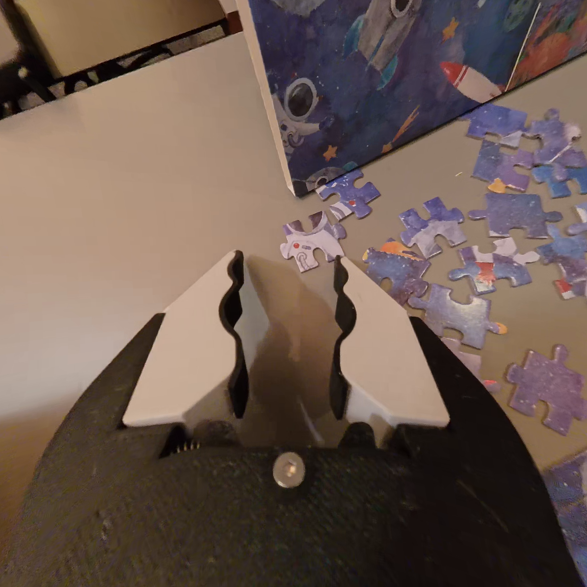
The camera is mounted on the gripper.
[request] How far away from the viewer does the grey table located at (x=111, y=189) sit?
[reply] Looks like 17.1 centimeters.
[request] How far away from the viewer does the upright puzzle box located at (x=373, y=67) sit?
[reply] Looks like 12.1 centimeters.
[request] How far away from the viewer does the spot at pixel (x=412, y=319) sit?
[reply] Looks like 9.2 centimeters.
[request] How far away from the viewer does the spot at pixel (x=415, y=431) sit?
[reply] Looks like 6.1 centimeters.
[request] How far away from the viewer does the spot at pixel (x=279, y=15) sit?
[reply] Looks like 9.3 centimeters.
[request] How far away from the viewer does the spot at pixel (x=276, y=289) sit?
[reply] Looks like 15.3 centimeters.
